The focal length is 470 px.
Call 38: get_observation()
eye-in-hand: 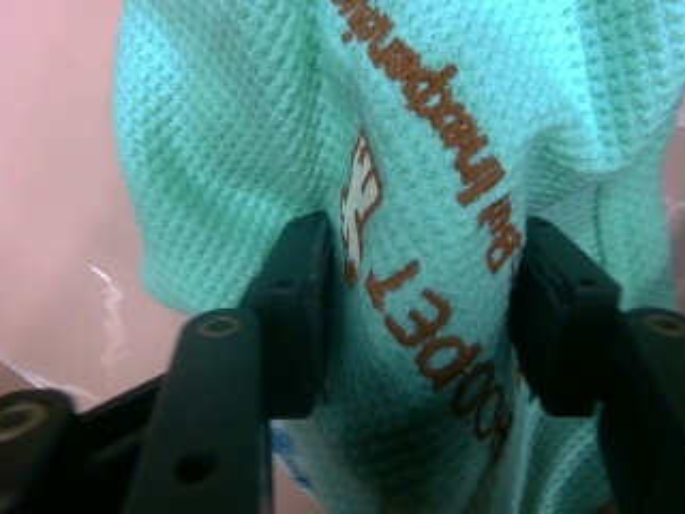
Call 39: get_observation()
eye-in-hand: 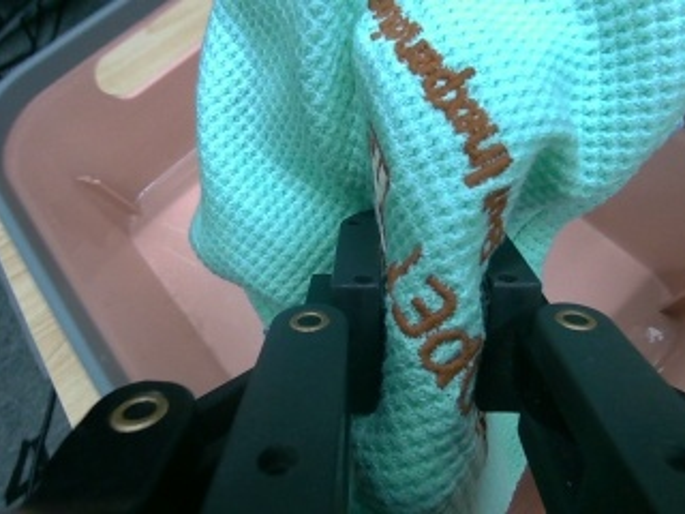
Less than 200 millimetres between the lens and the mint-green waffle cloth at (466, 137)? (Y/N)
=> Y
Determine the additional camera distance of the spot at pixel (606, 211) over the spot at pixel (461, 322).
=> 122 millimetres
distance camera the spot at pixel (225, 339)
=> 235 millimetres
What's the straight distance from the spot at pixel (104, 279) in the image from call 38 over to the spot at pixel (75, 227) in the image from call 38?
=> 16 millimetres
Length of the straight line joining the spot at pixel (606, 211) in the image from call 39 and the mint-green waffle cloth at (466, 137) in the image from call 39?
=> 161 millimetres
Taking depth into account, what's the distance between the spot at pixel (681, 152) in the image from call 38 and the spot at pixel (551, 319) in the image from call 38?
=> 65 millimetres
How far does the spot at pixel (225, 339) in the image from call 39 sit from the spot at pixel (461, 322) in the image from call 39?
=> 178 millimetres
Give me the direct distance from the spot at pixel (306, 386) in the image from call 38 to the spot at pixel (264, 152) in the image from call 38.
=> 46 millimetres
